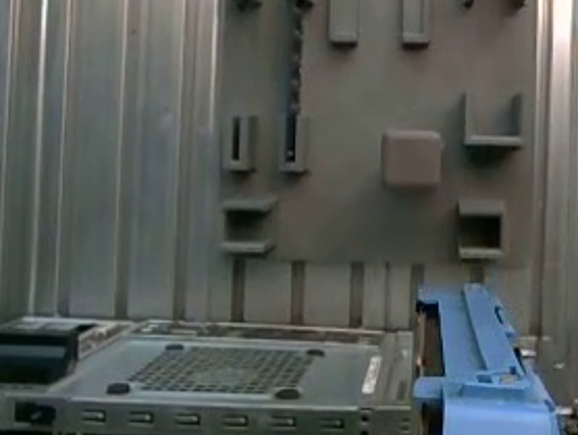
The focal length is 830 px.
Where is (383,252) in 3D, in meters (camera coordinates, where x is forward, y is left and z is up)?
(0.542, -0.063, -0.023)

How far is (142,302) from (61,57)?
0.174 m

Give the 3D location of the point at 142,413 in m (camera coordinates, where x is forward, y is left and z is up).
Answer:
(0.404, 0.065, -0.089)

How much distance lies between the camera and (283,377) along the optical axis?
1.429 feet

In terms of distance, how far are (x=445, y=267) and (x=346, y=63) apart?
0.149 meters

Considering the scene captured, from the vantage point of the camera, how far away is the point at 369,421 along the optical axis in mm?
386

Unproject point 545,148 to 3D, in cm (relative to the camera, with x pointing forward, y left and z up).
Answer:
(52.5, -16.9, 4.4)

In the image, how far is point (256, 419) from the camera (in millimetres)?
395

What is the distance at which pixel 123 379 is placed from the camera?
17.25 inches

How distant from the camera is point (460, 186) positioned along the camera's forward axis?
52.9 centimetres

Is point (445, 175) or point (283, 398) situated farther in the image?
point (445, 175)

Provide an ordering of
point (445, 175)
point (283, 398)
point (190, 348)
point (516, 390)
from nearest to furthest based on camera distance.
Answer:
1. point (516, 390)
2. point (283, 398)
3. point (190, 348)
4. point (445, 175)

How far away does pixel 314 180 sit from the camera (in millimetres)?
544

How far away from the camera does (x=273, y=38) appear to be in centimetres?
54.2

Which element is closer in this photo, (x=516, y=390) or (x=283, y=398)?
(x=516, y=390)

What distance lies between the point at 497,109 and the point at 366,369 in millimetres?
188

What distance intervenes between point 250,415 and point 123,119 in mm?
256

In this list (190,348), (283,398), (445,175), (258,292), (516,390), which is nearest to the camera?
(516,390)

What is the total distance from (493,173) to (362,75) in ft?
0.351

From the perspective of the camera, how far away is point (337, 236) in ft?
1.789

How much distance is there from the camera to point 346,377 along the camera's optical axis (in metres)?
0.434

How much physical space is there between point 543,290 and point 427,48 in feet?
0.579

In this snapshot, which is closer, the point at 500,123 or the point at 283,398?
the point at 283,398
